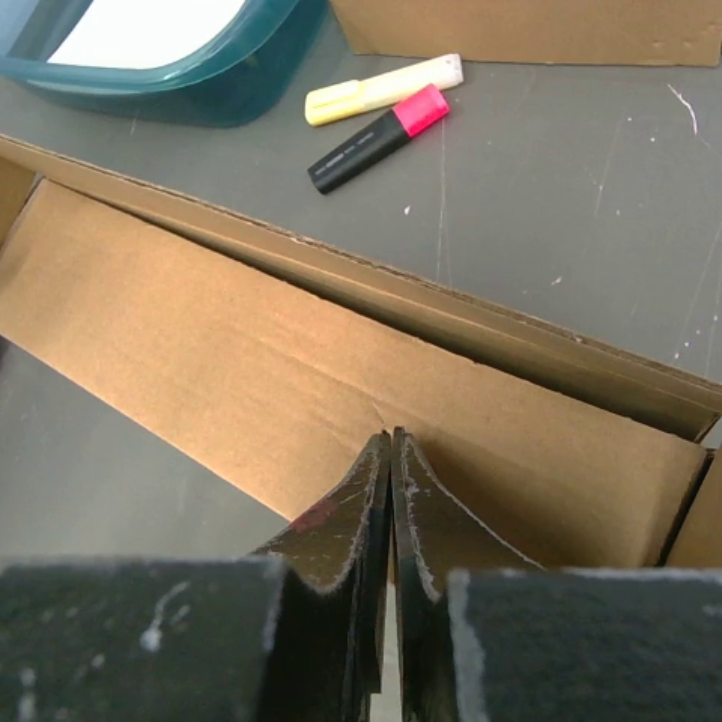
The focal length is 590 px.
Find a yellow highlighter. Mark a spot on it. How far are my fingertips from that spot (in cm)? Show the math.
Where the fingertips would meet: at (392, 446), depth ≈ 14.9 cm
Yellow highlighter: at (339, 101), depth ≈ 42.2 cm
Forward = object depth - fingertip depth = 42.2 - 14.9 = 27.3 cm
Right of the fingertips ≈ -4.6 cm
Down from the fingertips ≈ -21.1 cm
Straight-line distance = √(forward² + right² + down²) = √(27.3² + (-4.6)² + (-21.1)²) = 34.8 cm
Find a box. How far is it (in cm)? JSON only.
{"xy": [506, 30], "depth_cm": 38.1}
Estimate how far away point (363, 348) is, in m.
0.163
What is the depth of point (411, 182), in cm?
39.8
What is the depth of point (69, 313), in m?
0.202
